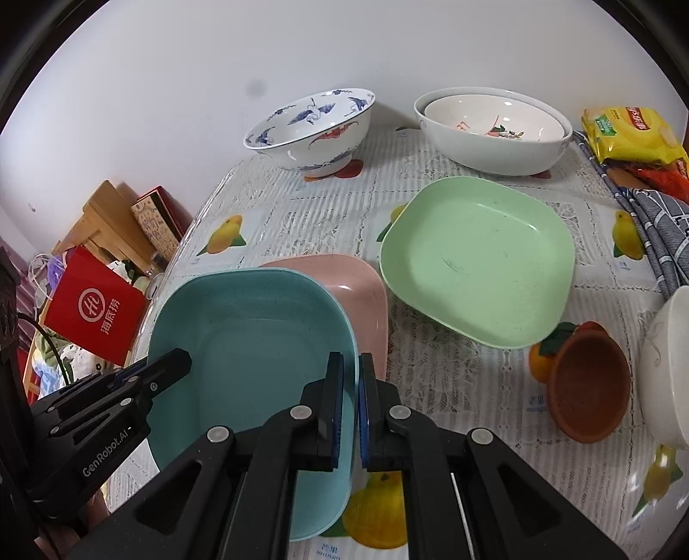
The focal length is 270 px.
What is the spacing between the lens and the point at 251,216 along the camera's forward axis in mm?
314

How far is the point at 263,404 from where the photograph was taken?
0.135 metres

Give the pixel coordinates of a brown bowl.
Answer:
(585,387)

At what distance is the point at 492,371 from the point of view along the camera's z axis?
0.152m

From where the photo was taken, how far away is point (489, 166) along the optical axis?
0.712 ft

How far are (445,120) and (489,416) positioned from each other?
338 millimetres

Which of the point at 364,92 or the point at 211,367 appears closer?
the point at 211,367

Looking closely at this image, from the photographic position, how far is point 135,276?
2.468ft

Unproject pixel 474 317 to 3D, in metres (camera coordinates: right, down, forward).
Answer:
(0.090, 0.017, 0.175)

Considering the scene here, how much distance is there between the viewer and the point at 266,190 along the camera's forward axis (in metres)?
0.342

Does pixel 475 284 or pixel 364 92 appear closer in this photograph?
pixel 475 284

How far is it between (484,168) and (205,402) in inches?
12.44

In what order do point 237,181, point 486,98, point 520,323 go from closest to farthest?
point 520,323, point 486,98, point 237,181

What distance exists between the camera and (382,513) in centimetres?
12.2

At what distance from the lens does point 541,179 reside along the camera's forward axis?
226 mm

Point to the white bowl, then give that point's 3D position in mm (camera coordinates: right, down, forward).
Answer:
[486,146], at (125, -134, 191)

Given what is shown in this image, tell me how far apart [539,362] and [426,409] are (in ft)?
0.281

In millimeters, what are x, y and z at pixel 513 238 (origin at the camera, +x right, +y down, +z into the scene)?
(142, -48, 195)

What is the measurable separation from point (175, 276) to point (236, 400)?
251 mm
